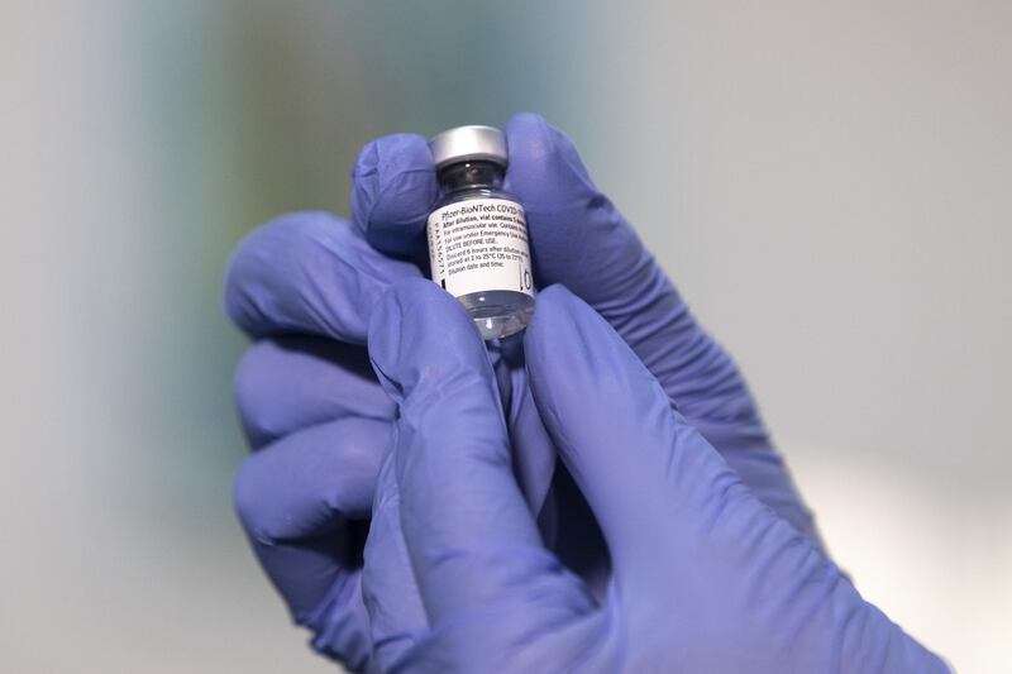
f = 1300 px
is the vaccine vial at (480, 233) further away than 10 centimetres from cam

yes

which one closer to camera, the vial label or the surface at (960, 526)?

the vial label

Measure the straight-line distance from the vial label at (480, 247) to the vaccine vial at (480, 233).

0.2 centimetres

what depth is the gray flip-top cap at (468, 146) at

22.2 centimetres

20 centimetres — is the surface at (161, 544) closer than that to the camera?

no

